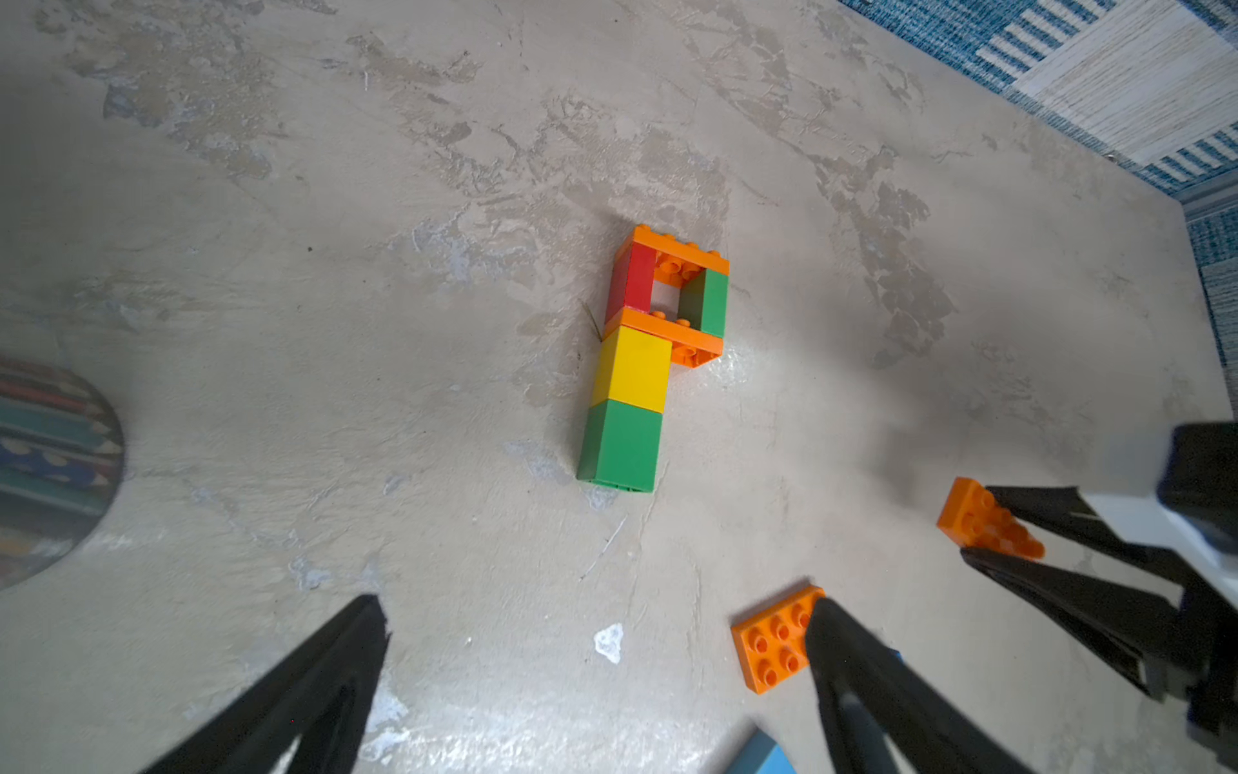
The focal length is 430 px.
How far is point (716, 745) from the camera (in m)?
0.229
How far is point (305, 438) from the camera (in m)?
0.202
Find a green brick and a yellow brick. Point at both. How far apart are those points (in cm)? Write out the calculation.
Green brick: pixel (621, 428), depth: about 21.9 cm
Yellow brick: pixel (634, 361), depth: about 22.9 cm
Difference in the image plane: about 3.3 cm
Depth difference = 22.9 - 21.9 = 1.0 cm
Straight-line distance = sqrt(difference in the image plane^2 + depth difference^2) = sqrt(3.3^2 + 1.0^2) = 3.4 cm
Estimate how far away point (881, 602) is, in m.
0.280
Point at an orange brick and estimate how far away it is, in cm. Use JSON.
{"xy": [767, 638], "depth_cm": 24.0}
